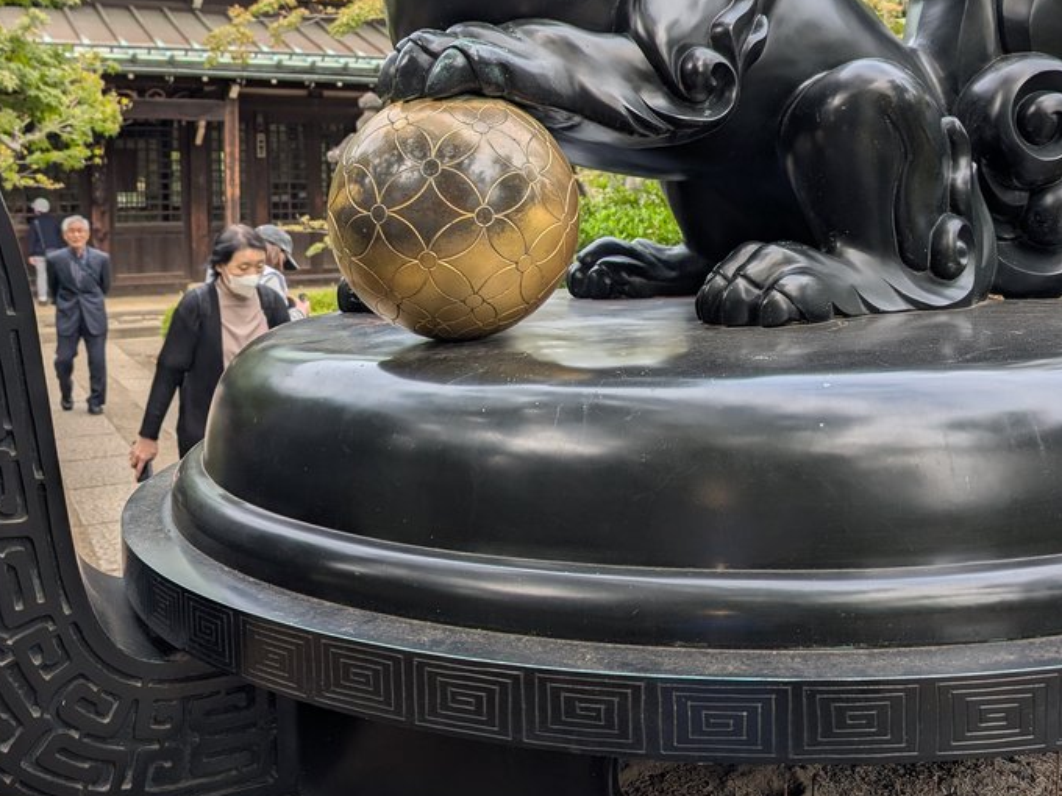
[request] How much distance separates the camera from the woman wearing face mask (feet)?
[reply] 13.9ft
